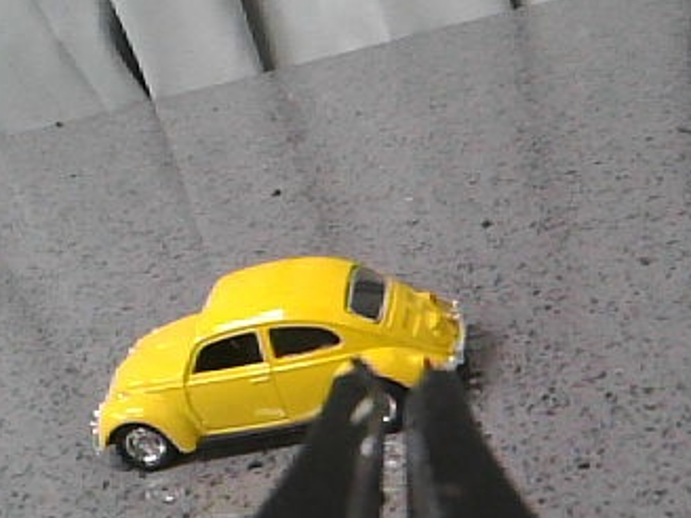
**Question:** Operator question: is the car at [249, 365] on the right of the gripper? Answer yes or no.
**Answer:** no

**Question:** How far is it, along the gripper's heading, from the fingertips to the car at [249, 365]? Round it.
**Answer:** 0.15 metres or so.

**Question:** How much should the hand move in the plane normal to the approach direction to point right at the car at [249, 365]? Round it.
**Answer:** You'd move 0.04 metres to the left and 0.08 metres down.

